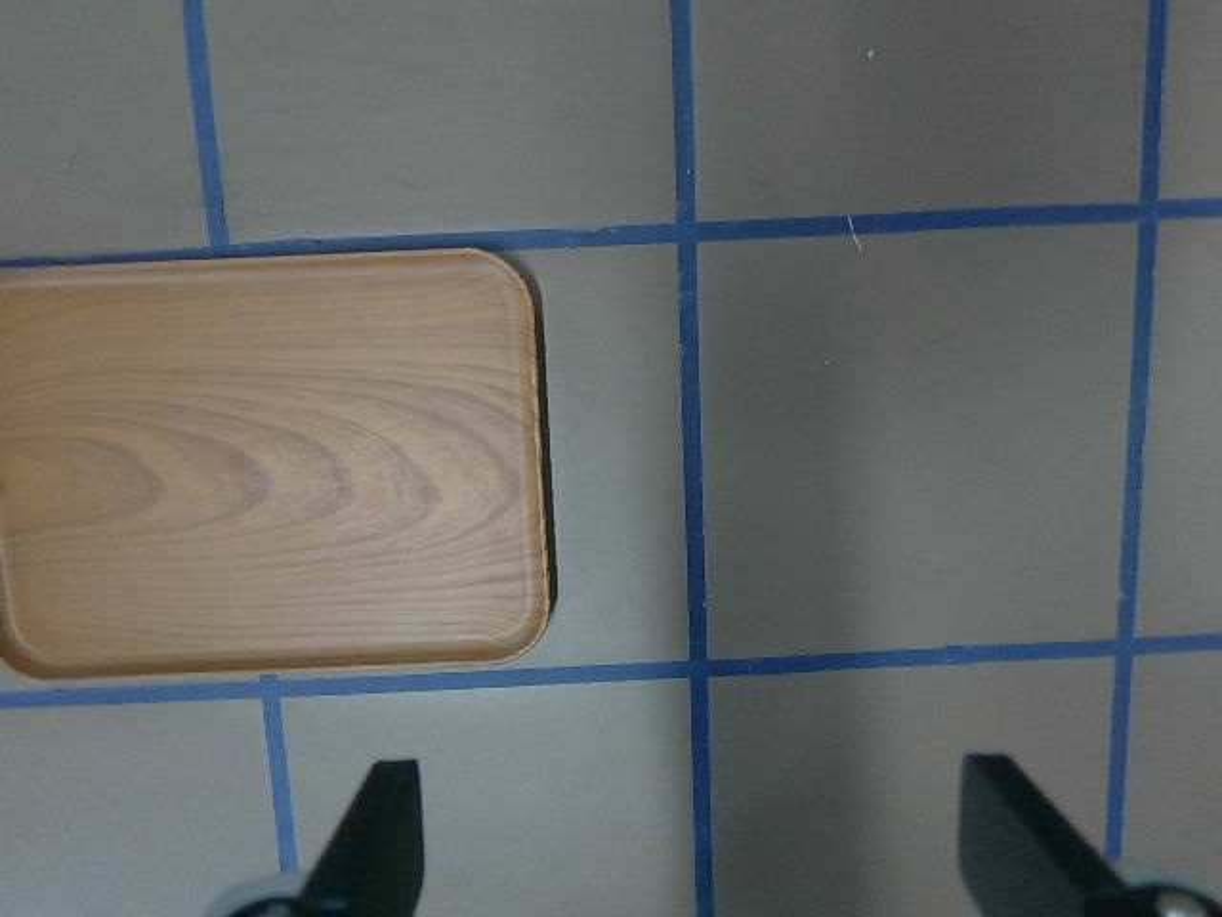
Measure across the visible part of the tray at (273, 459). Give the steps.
Real size: about 22.6 cm
Edges: (262, 257), (277, 668)
Size in pixels = sqrt((277 - 262)^2 + (668 - 257)^2) = 411 px
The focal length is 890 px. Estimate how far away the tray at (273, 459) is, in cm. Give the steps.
Depth = focal length * real size / size in pixels = 890 * 22.6 / 411 = 48.9 cm
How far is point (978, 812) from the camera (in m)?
0.140
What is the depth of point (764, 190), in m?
0.461
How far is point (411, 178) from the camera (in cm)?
45.8
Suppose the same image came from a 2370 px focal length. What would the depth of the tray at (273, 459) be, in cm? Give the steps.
Depth = focal length * real size / size in pixels = 2370 * 22.6 / 411 = 130.3 cm
